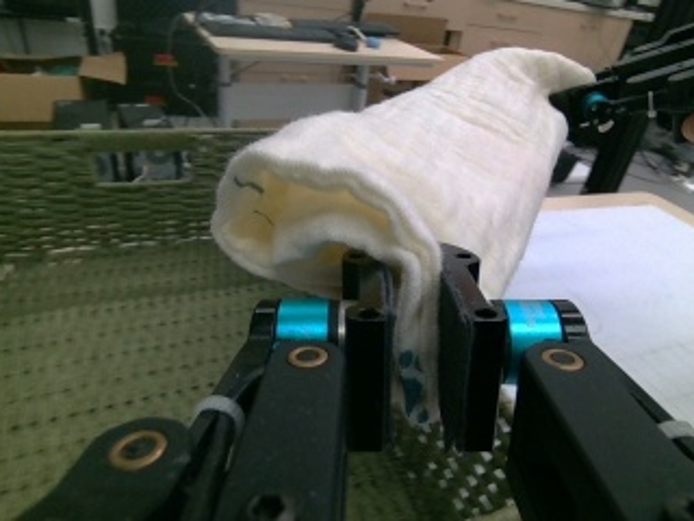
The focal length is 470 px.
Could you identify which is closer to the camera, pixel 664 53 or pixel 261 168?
pixel 261 168

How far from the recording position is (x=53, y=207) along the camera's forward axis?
0.410 m

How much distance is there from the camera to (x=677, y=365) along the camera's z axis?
41.1 cm

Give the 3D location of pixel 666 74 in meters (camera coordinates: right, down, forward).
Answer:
(0.180, -0.104, 0.257)

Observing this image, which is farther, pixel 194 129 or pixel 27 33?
pixel 27 33

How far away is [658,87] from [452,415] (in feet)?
0.871

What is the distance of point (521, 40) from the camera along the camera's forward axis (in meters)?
2.903

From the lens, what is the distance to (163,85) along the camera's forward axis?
8.390 ft

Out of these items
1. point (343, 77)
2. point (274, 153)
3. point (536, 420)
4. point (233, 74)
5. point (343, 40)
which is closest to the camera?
point (536, 420)

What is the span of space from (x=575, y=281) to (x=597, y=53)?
3319 mm

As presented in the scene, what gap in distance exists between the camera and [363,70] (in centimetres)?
200.5

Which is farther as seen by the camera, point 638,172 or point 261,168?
point 638,172

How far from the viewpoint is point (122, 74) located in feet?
7.710

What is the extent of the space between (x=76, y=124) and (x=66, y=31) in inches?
60.98

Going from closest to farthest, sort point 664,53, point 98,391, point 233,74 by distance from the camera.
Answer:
point 664,53 → point 98,391 → point 233,74

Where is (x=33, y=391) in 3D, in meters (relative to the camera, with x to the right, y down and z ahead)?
(-0.205, 0.086, 0.311)

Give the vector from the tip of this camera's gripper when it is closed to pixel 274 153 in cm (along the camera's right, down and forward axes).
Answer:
(-3.1, -3.4, 0.3)

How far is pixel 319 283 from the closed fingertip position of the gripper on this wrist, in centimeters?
2.6

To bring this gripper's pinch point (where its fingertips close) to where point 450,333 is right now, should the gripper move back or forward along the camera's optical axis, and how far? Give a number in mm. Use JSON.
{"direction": "back", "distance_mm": 26}

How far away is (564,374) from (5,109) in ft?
8.693

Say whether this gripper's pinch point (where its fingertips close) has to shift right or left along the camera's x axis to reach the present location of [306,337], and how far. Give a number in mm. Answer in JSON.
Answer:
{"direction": "left", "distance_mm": 20}

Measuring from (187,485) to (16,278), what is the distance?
43.5 centimetres

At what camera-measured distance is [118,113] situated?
1715 mm

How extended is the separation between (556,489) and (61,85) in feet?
8.493

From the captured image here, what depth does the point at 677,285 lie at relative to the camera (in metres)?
0.528

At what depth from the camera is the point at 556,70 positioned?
283mm

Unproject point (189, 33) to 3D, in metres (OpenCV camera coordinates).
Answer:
(-0.573, -0.827, 1.725)
